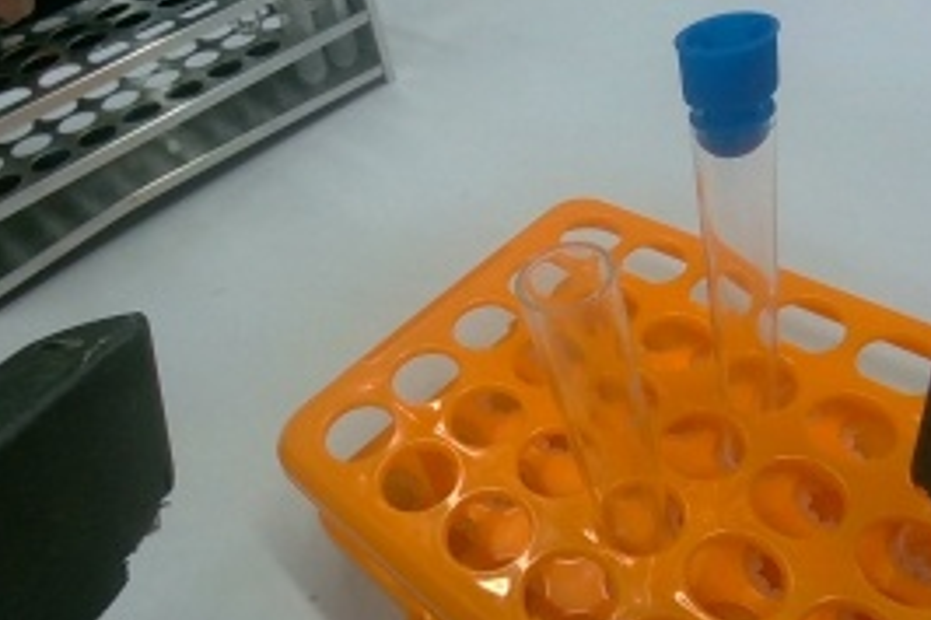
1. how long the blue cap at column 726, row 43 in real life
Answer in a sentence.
In real life, the blue cap at column 726, row 43 is about 2 cm long.
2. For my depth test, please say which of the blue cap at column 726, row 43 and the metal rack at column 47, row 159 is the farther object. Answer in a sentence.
Of the pair the blue cap at column 726, row 43 and the metal rack at column 47, row 159, the one farther out is the metal rack.
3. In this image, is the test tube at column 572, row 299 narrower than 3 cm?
Yes
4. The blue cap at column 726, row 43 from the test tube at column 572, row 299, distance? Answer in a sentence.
The blue cap at column 726, row 43 and the test tube at column 572, row 299 are 5 cm apart.
